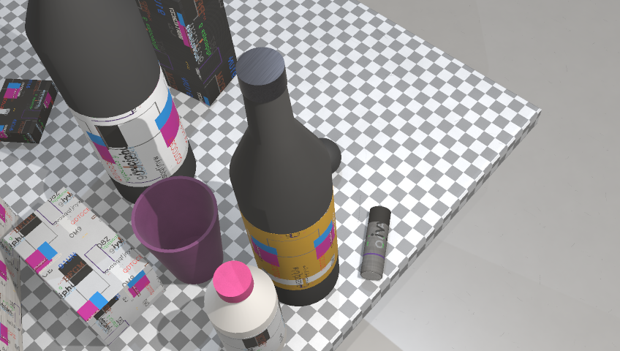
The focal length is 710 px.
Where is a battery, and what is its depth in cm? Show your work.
Location: (376, 243)
Endpoints: (370, 279), (380, 206)
Size in the image = √((380 − 370)² + (279 − 206)²) = 74 px
True size ≈ 7.2 cm
Distance from the camera = focal length × true size ÷ size in the image = 710 × 7.2 ÷ 74 = 69.1 cm
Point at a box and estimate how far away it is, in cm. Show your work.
Location: (86, 265)
Endpoints: (35, 210), (140, 315)
Size in the image = √((140 − 35)² + (315 − 210)²) = 148 px
True size ≈ 13.8 cm
Distance from the camera = focal length × true size ÷ size in the image = 710 × 13.8 ÷ 148 = 66.2 cm
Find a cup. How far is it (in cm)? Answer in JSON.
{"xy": [180, 225], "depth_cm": 68.9}
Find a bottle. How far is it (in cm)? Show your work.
Location: (245, 308)
Endpoints: (209, 318), (278, 299)
Size in the image = √((278 − 209)² + (318 − 299)²) = 72 px
True size ≈ 5.7 cm
Distance from the camera = focal length × true size ÷ size in the image = 710 × 5.7 ÷ 72 = 56.2 cm
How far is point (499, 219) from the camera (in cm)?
165.2
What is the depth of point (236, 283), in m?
0.543
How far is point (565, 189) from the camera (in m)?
1.681
